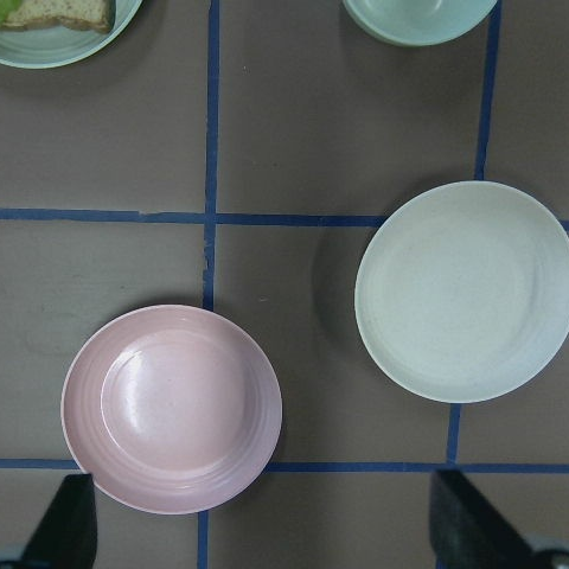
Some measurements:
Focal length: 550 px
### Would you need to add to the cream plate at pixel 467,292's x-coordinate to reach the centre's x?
No.

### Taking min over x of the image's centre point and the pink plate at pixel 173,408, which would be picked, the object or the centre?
The object.

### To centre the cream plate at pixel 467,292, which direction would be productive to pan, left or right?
Right.

